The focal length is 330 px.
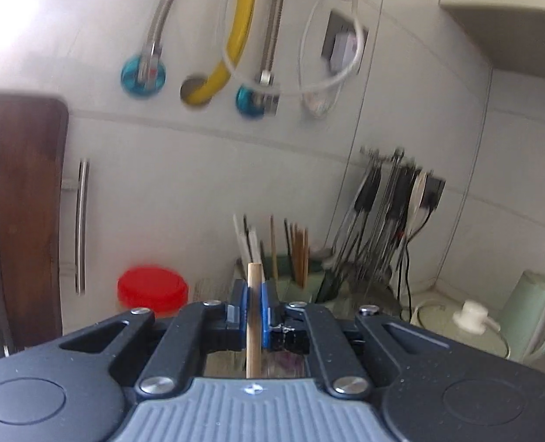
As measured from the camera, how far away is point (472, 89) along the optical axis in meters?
0.820

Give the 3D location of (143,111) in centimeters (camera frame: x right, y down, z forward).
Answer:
(-16.2, -13.9, 37.5)

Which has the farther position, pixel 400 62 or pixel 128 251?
pixel 400 62

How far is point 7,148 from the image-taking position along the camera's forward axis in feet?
0.878

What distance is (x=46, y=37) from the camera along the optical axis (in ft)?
0.882

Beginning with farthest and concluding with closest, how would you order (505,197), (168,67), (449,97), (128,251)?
(505,197)
(449,97)
(128,251)
(168,67)

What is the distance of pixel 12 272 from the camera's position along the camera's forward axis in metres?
0.283

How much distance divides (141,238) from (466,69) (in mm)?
955

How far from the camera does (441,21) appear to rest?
0.639 meters

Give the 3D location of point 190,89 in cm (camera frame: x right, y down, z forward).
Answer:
(-10.7, -17.3, 39.8)

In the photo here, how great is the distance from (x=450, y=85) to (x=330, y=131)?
18.53 inches

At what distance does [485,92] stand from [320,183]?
31.65 inches

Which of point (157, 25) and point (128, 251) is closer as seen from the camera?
point (157, 25)

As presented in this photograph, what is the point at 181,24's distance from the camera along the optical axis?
1.169 feet

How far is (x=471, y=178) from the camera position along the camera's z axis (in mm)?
982

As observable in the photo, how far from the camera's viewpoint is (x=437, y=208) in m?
0.878

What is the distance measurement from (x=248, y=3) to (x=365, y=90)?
0.320 meters
